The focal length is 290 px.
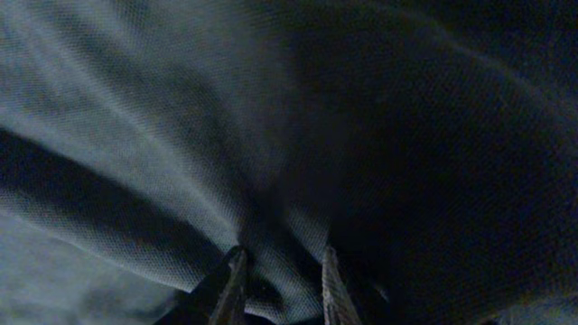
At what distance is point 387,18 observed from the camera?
0.067m

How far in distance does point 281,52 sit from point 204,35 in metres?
0.022

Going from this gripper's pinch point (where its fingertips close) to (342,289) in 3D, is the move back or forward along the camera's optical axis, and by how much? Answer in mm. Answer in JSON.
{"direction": "back", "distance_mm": 26}

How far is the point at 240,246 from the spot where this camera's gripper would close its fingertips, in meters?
0.017

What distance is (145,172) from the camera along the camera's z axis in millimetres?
100

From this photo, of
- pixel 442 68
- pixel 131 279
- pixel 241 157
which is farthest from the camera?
pixel 131 279

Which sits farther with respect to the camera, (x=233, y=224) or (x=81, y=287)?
(x=81, y=287)

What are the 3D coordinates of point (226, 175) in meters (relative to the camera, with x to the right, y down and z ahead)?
(-0.018, 0.005, 0.091)

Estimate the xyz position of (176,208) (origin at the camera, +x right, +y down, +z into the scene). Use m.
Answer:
(-0.038, 0.017, 0.103)

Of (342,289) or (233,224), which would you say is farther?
(233,224)

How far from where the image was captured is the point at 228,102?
0.084m

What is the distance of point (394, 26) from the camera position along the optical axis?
6.7cm

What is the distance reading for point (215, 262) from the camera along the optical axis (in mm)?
103

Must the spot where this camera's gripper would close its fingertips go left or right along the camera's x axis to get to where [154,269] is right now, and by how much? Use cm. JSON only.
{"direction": "left", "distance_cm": 4.6}

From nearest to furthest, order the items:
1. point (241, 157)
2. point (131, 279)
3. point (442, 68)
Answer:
point (442, 68) → point (241, 157) → point (131, 279)

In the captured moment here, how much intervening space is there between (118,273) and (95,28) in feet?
0.315

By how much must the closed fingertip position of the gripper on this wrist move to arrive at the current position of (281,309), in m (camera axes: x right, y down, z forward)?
(-0.002, 0.017, 0.007)

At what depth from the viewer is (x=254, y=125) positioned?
85 mm

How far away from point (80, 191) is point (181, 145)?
47mm

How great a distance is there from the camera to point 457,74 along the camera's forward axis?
6.7 cm

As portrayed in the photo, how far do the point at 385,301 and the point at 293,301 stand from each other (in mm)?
46

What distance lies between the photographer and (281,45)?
0.072m

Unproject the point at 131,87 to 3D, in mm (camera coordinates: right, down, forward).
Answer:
(-47, -22, 88)

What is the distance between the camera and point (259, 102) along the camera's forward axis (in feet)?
0.267

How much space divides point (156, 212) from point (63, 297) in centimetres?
7.5

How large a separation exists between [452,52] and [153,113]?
82 mm
